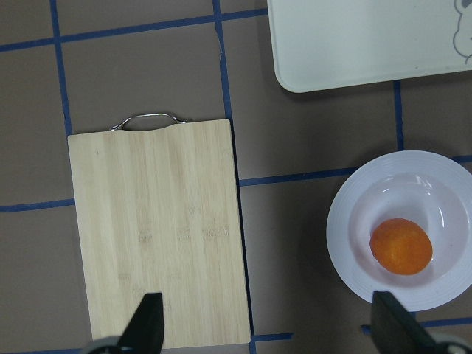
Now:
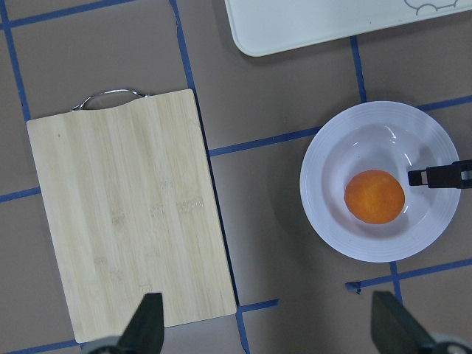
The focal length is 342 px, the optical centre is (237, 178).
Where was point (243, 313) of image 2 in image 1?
[257, 343]
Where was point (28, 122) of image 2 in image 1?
[69, 137]
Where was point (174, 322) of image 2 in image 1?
[189, 344]
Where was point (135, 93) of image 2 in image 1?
[173, 118]
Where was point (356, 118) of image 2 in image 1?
[391, 166]
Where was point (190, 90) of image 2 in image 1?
[227, 120]
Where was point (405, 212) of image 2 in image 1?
[430, 266]
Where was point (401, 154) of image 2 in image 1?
[434, 207]
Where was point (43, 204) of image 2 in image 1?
[76, 216]
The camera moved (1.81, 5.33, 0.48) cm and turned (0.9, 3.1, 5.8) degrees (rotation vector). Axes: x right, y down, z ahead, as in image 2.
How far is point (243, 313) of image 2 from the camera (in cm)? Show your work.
Match in image 1: (257, 343)
Lens distortion: small
With the camera's turn undone = (257, 343) rotated by (-0.9, -3.1, -5.8) degrees = (255, 347)
Disparity in y = 347 - 313 = 34 px
Pixels from centre = 347 - 178 = 169 px
Depth = (focal length · move down - pixels from centre · move ahead) / disparity = (342 · 5.33 - 169 · 0.48) / 34 = (1822.86 - 81.12) / 34 = 1741.74 / 34 = 51.2 cm
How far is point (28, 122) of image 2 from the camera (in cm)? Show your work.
Match in image 1: (69, 137)
Lens distortion: small
With the camera's turn undone = (69, 137) rotated by (-0.9, -3.1, -5.8) degrees = (43, 160)
Disparity in y = 160 - 122 = 38 px
Pixels from centre = 160 - 178 = -18 px
Depth = (focal length · move down - pixels from centre · move ahead) / disparity = (342 · 5.33 - (-18) · 0.48) / 38 = (1822.86 - (-8.64)) / 38 = 1831.5 / 38 = 48.2 cm
